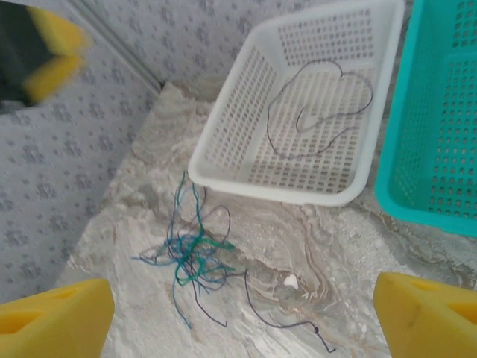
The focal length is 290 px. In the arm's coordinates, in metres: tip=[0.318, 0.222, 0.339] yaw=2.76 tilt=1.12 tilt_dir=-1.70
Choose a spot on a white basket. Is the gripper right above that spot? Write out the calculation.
White basket: at (234, 160)
Where the gripper would land: (375, 352)
Error right in the picture ≈ -0.150 m
Error up in the picture ≈ 0.298 m
Picture right, in the arm's axes = (cos(yaw), sin(yaw)) = (cos(2.76), sin(2.76)) = (-0.928, 0.372)
Picture up, in the arm's axes = (-sin(yaw), cos(yaw)) = (-0.372, -0.928)
Move = error right * picture right + error up * picture up = -0.150 * (-0.928, 0.372) + 0.298 * (-0.372, -0.928) = (0.028, -0.332) m
New position = tip + move = (0.318, 0.222) + (0.028, -0.332) = (0.346, -0.110) m
Distance to move = sqrt(0.028^2 + (-0.332)^2) = 0.333 m
Lined up (within 0.02 m)? 0.333 >= 0.02, so no
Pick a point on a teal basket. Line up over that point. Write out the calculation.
Teal basket: at (426, 183)
Where the gripper would land: (375, 352)
Error right in the picture ≈ 0.114 m
Error up in the picture ≈ 0.184 m
Picture right, in the arm's axes = (cos(yaw), sin(yaw)) = (cos(2.76), sin(2.76)) = (-0.928, 0.372)
Picture up, in the arm's axes = (-sin(yaw), cos(yaw)) = (-0.372, -0.928)
Move = error right * picture right + error up * picture up = 0.114 * (-0.928, 0.372) + 0.184 * (-0.372, -0.928) = (-0.174, -0.128) m
New position = tip + move = (0.318, 0.222) + (-0.174, -0.128) = (0.144, 0.094) m
Distance to move = sqrt((-0.174)^2 + (-0.128)^2) = 0.216 m
Lined up to begin with (within 0.02 m)? 0.216 >= 0.02, so no
